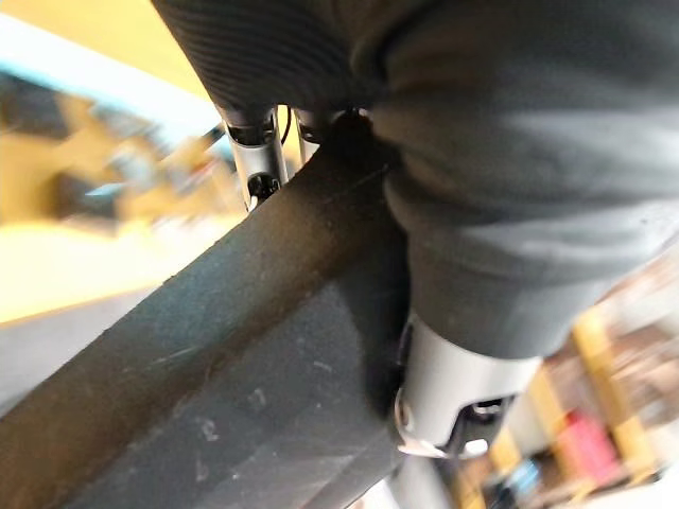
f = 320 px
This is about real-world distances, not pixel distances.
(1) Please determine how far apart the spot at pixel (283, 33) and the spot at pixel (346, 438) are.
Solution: about 9.6 cm
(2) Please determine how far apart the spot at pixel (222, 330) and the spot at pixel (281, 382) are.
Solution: about 1.9 cm
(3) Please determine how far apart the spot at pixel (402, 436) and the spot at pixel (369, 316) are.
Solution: about 3.6 cm
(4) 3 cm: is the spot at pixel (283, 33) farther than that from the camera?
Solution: yep
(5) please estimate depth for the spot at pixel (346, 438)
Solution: about 8.5 cm
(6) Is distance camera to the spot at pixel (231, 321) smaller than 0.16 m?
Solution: yep
